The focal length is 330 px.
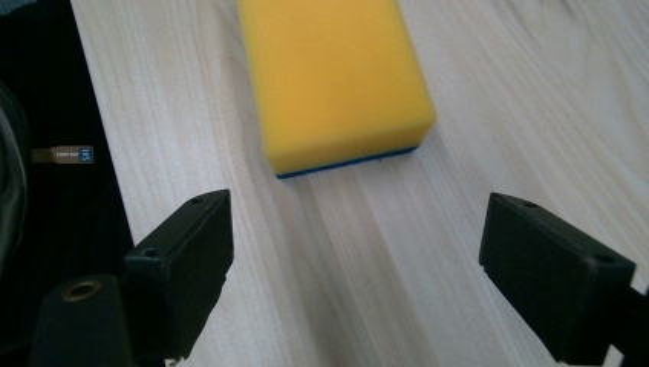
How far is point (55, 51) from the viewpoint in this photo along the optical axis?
278mm

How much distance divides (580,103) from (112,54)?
0.244 metres

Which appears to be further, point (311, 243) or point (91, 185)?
point (91, 185)

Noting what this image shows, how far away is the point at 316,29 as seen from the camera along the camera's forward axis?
5.50 inches

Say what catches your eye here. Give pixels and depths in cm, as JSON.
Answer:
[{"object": "sponge", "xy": [337, 75], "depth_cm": 13.5}]

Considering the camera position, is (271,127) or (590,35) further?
(590,35)

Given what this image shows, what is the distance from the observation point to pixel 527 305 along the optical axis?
0.077 metres

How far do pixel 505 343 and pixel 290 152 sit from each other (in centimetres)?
12.3

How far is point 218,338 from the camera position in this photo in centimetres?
14.3

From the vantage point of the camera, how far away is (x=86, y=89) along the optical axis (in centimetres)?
27.2

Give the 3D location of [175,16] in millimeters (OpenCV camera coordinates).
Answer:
(-82, -92, 181)

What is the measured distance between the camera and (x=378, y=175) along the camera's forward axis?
0.525 ft

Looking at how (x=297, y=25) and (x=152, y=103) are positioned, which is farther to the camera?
(x=152, y=103)

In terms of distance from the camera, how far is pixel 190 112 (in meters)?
0.168

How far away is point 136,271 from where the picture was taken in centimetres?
6.2

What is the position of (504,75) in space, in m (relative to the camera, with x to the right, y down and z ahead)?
(0.093, -0.056, 0.171)

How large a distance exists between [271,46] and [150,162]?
0.082m

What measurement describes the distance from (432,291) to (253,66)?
0.124 m
